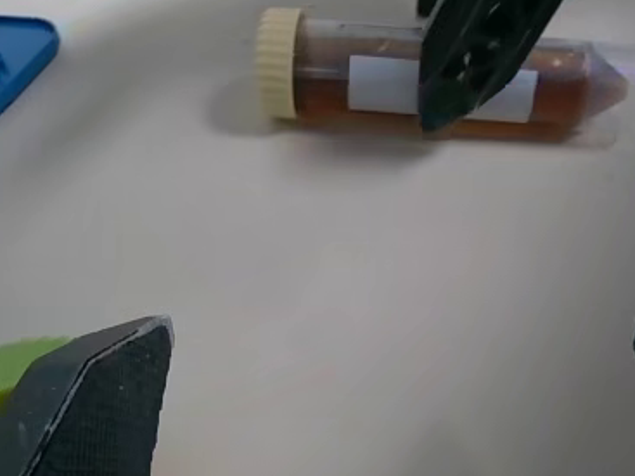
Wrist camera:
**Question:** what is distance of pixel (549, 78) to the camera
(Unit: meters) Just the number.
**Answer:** 0.216

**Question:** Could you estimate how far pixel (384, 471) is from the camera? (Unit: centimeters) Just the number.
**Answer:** 13.8

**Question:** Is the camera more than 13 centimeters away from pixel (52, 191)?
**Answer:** yes

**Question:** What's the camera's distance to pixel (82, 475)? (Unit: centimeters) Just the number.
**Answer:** 7.0

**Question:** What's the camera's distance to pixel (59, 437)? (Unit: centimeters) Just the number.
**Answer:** 6.6

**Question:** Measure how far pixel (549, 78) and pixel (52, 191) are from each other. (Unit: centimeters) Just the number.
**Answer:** 15.8

